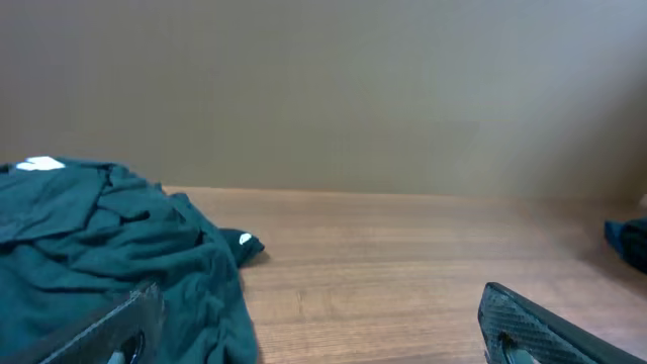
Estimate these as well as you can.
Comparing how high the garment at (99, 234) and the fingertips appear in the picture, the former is higher.
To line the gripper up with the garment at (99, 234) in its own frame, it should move 222 mm to the left and 115 mm down.
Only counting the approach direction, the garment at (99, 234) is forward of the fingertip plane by 195 mm.
